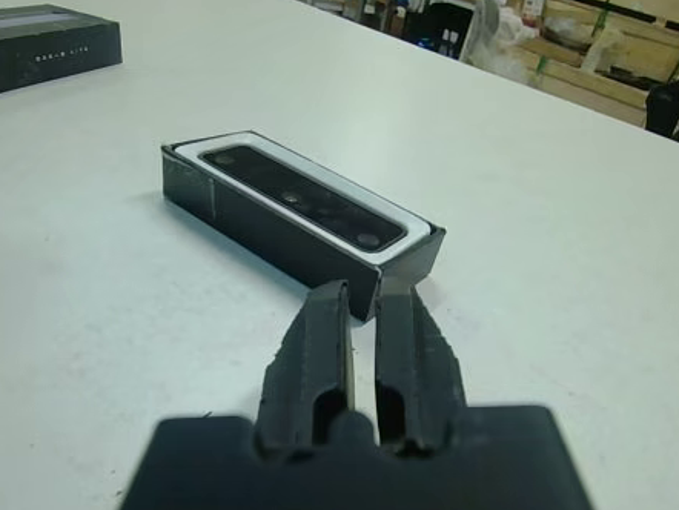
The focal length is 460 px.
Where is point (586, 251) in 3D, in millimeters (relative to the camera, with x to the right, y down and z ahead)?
(132, -2, 239)

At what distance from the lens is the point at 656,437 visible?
133mm

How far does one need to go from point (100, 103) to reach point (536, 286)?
251mm

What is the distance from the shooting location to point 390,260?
0.494ft

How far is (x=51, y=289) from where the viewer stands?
13.9 cm

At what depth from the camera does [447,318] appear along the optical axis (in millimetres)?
164

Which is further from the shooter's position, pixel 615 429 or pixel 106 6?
pixel 106 6

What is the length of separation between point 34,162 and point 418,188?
7.22 inches

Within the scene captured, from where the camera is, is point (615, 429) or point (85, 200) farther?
point (85, 200)

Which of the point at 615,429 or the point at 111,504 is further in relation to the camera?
the point at 615,429

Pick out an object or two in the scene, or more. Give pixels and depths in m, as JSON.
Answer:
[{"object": "box", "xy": [241, 215], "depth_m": 0.172}]

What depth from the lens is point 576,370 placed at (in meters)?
0.154

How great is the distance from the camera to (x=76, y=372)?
115 mm

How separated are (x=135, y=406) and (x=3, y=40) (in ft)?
0.770

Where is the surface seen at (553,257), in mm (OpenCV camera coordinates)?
(108, 1, 225)

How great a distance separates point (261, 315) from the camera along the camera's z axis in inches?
5.76

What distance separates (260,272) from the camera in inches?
6.52

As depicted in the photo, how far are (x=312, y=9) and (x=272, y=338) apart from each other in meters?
0.782
